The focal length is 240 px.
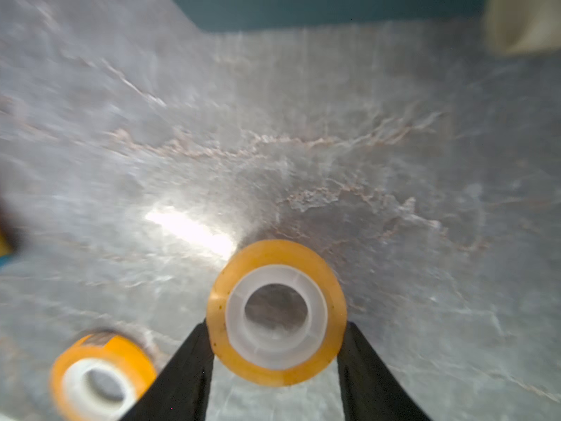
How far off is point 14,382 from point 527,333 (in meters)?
0.266

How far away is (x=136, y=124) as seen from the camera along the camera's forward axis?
9.8cm

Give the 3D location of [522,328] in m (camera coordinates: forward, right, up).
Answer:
(0.109, 0.106, -0.048)

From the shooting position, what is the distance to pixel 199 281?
4.40 inches

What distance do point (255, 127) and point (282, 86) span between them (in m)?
0.018

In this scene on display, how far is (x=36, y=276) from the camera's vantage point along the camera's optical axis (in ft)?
0.382

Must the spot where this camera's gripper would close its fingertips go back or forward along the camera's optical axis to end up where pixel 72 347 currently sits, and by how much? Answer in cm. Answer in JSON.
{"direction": "forward", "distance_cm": 2.0}

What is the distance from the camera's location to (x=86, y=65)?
0.094 metres

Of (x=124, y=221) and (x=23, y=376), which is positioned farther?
(x=23, y=376)

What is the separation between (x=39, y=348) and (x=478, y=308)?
8.73 inches

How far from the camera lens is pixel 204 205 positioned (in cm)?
10.4

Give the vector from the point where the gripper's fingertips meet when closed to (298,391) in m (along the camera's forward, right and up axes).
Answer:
(0.025, 0.012, -0.037)

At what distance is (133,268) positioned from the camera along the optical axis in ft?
0.368

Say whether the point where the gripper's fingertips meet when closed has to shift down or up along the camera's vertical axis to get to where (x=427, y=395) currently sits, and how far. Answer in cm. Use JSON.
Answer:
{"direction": "down", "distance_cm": 3.4}

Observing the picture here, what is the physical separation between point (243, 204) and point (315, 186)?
1.25 inches

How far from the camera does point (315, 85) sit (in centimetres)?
9.1

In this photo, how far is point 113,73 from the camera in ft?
0.308

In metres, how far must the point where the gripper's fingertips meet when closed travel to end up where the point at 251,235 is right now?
0.040

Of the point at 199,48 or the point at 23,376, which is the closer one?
the point at 199,48

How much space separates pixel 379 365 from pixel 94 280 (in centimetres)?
13.0

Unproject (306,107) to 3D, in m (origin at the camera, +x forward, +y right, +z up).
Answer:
(0.093, 0.010, 0.038)

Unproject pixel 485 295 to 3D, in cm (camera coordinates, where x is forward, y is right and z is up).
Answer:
(10.6, 8.8, -3.4)

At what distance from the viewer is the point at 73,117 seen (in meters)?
0.098

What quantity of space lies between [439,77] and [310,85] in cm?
4.8
